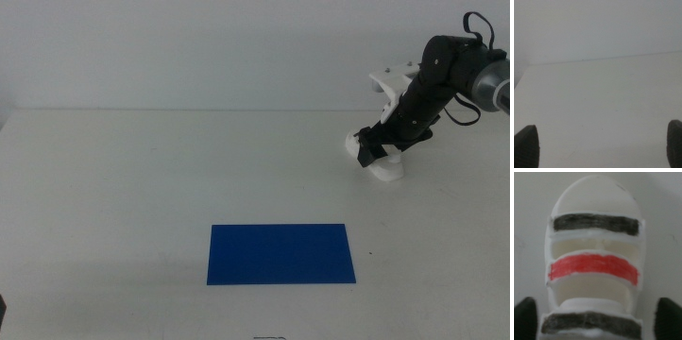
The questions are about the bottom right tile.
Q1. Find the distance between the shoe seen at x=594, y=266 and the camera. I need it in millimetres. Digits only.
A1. 94

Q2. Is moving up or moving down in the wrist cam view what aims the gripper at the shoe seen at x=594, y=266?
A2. up

